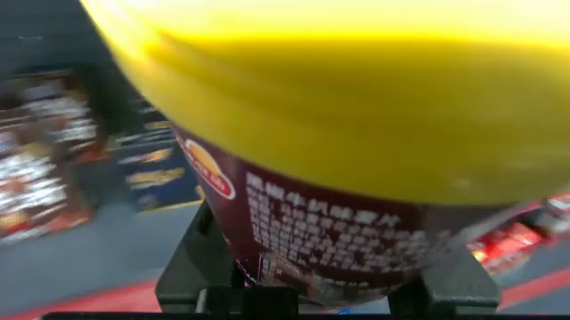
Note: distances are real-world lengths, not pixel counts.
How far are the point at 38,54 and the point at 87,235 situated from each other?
0.259 metres

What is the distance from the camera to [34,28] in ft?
1.272

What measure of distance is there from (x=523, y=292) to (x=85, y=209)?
3.161 ft

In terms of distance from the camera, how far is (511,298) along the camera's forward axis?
2.417 feet

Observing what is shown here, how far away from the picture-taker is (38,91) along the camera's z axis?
0.385m

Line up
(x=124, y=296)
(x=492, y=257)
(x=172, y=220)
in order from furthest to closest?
(x=492, y=257) → (x=172, y=220) → (x=124, y=296)

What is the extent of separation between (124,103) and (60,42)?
11.1cm

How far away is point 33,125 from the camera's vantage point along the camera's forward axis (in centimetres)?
29.9

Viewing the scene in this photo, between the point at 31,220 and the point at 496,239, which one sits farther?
the point at 496,239

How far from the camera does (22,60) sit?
0.404 meters

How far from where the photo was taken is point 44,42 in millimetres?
399

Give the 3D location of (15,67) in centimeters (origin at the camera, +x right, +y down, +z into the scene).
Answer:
(-36.8, -13.8, 40.6)

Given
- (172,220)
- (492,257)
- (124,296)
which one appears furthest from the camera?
(492,257)

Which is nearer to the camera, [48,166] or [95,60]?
[48,166]

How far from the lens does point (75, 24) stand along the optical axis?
39.8cm

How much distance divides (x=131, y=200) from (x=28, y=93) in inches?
7.70

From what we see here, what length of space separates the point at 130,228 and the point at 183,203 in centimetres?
6.9

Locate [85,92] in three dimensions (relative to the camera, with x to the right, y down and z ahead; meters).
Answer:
(-0.290, -0.108, 0.430)

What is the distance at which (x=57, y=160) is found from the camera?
0.331m

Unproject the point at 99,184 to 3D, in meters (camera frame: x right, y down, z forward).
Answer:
(-0.270, 0.025, 0.430)

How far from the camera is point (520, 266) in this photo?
797 mm

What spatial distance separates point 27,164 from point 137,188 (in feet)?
0.348
